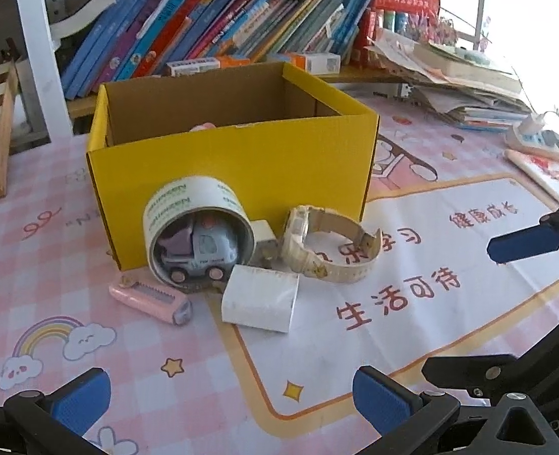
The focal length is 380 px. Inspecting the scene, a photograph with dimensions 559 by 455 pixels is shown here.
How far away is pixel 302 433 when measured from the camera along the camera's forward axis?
0.681ft

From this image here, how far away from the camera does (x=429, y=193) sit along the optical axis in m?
0.445

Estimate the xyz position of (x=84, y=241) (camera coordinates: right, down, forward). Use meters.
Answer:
(-0.194, 0.010, 0.341)

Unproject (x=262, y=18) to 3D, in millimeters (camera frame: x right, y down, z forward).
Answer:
(-21, -413, 661)

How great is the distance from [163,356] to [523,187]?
0.553 meters

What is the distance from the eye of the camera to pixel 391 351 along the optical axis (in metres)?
0.260

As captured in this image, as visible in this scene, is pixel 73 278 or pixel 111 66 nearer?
pixel 73 278

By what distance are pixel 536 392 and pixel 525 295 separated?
26.0 centimetres

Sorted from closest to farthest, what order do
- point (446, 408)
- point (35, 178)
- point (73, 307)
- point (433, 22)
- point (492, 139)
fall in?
point (446, 408) → point (73, 307) → point (35, 178) → point (492, 139) → point (433, 22)

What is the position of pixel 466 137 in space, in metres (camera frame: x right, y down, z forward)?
(0.347, -0.175, 0.625)

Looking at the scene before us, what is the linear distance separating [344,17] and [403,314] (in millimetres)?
682

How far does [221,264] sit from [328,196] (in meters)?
0.123

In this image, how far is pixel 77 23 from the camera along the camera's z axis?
19.26 inches

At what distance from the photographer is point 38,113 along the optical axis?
0.566 metres

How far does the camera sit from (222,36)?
0.648 m

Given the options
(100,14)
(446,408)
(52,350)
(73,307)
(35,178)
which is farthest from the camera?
(100,14)

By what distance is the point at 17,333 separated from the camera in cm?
24.5

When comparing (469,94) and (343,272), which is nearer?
(343,272)

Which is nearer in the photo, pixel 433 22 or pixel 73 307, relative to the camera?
pixel 73 307

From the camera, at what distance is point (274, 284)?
27.2cm

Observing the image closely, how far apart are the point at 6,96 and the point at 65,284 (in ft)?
1.264

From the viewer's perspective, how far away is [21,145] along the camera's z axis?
0.565 m

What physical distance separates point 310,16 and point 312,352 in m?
0.682
